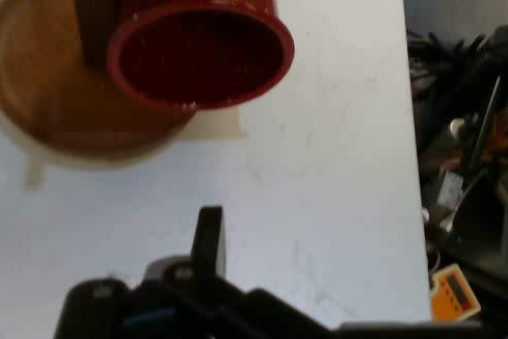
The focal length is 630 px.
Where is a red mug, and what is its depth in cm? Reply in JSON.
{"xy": [202, 42], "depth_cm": 39.5}
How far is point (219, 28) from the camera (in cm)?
40.0
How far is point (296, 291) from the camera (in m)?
0.38
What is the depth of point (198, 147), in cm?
40.9
